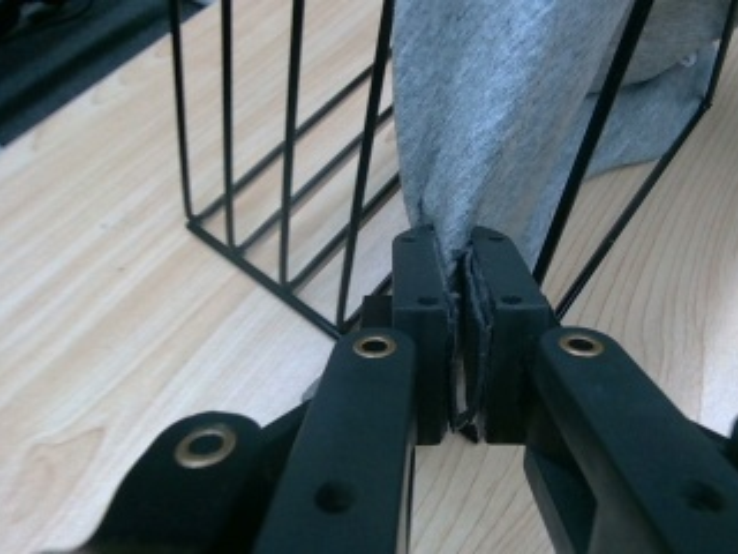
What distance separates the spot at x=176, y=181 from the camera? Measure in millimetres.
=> 259
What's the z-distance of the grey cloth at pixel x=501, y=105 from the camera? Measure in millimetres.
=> 113
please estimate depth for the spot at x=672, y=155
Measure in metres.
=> 0.213
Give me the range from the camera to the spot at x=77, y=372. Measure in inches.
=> 8.2
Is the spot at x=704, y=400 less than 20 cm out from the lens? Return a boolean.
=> True
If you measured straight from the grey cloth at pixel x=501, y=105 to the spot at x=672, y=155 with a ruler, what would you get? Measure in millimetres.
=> 147
